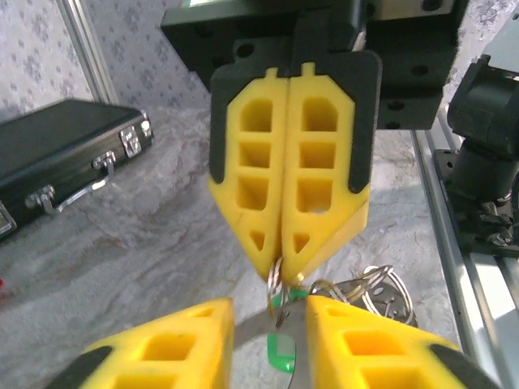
Prompt: For alignment with the black case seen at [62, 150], what lateral step should the arm take?
(A) right: 26.3 centimetres
(B) left: 26.3 centimetres
Response: (B) left: 26.3 centimetres

Prompt: What's the along-axis gap between the gripper tips and the black case?
(A) 14.7 centimetres
(B) 31.7 centimetres
(C) 6.8 centimetres
(D) 68.3 centimetres
Response: (B) 31.7 centimetres

